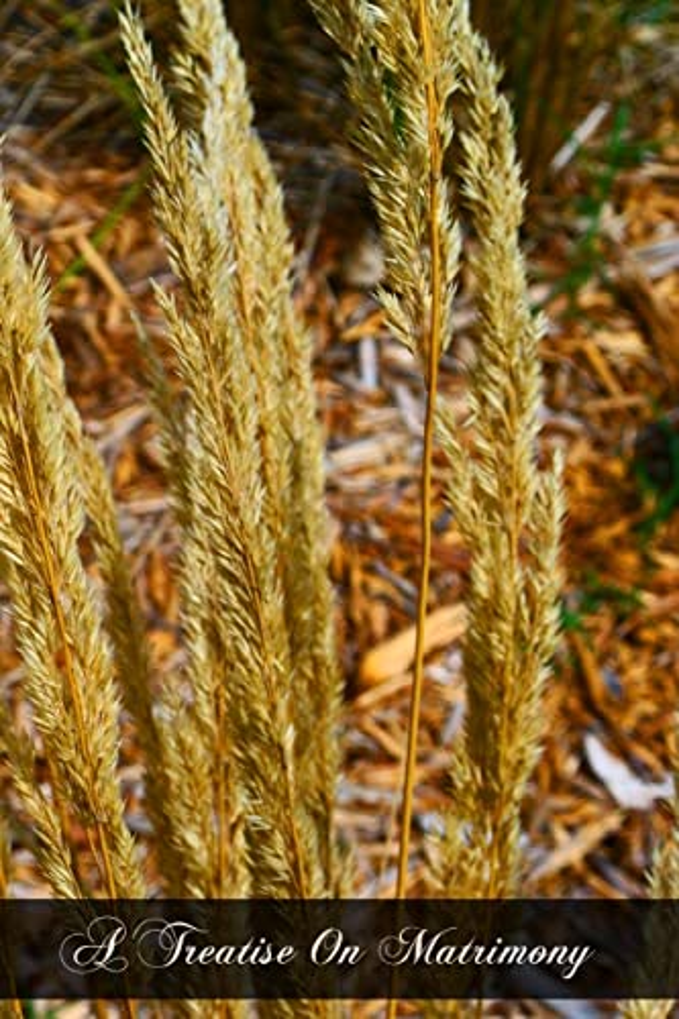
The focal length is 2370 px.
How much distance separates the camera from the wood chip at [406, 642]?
~1.25 metres.

